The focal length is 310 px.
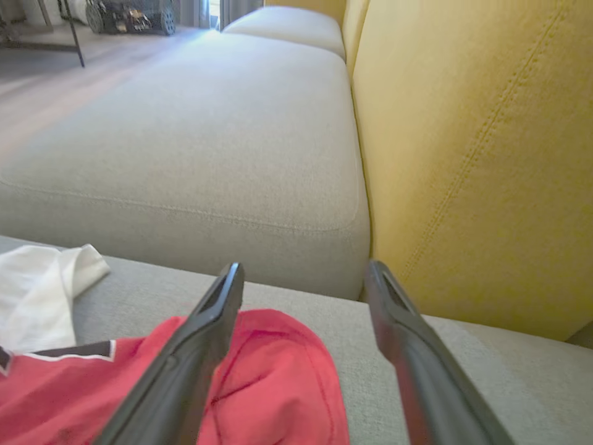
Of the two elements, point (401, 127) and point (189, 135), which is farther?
point (189, 135)

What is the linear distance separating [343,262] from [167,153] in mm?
298

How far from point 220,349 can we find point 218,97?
2.054 feet

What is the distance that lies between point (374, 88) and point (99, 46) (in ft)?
7.786

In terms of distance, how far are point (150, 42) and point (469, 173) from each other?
9.353 ft

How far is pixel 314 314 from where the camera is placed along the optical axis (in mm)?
259

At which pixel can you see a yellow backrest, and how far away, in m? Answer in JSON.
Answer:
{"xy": [509, 154], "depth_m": 0.266}

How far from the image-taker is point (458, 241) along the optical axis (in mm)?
327

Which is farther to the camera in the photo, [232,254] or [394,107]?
[394,107]

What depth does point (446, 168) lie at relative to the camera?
1.012 ft

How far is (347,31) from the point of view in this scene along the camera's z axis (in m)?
1.616

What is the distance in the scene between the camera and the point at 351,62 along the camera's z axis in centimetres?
124.5

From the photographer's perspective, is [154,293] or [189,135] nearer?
[154,293]

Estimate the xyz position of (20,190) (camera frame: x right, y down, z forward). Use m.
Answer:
(-0.368, -0.043, 0.402)

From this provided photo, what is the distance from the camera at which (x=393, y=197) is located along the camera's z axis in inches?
16.19

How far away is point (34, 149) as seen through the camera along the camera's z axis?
0.439 metres

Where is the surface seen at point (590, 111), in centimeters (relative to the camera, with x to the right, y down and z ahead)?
(23.0, -8.8, 23.3)

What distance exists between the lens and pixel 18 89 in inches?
57.81
